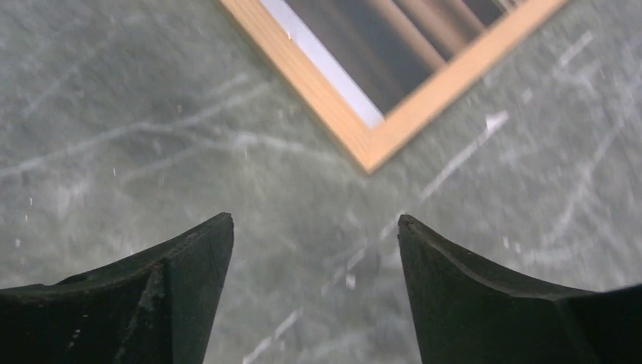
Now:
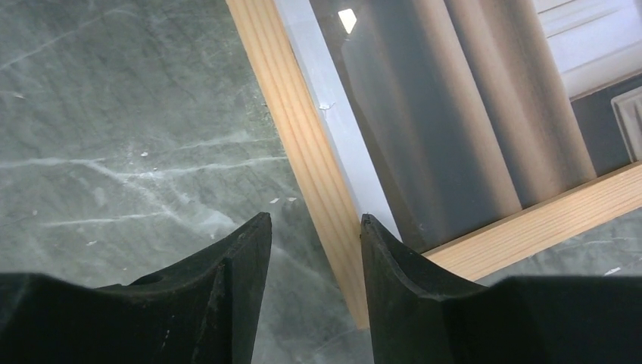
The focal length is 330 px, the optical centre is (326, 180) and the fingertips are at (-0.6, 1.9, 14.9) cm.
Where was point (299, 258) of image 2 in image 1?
[311, 146]
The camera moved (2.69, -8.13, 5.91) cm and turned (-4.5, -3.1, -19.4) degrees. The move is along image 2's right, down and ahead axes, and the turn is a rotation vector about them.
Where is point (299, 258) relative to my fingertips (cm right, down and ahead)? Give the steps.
In image 1: (311, 146)
Lens distortion: small
Corrected for the turn = (311, 146) rotated by (4.5, 3.1, 19.4) degrees = (345, 120)
Disparity in y = 120 - 258 = -138 px
Pixels from centre = 120 - 180 = -60 px
Depth = (focal length × move down - pixels from centre × move ahead) / disparity = (330 × (-8.13) - (-60) × 5.91) / (-138) = (-2682.9 - (-354.6)) / (-138) = -2328.3 / (-138) = 16.9 cm
Right of the camera = (x - centre x) × depth / focal length = (299 - 326) × 16.9 / 330 = -1.4 cm
Down from the camera = (y - centre y) × depth / focal length = (258 - 180) × 16.9 / 330 = 4.0 cm
Offset = (right, down, depth) - fingertips = (-1.4, 4.0, 16.9) - (-0.6, 1.9, 14.9) = (-0.8, 2.1, 2.0) cm
If I closed now, would that point be between the fingertips? no
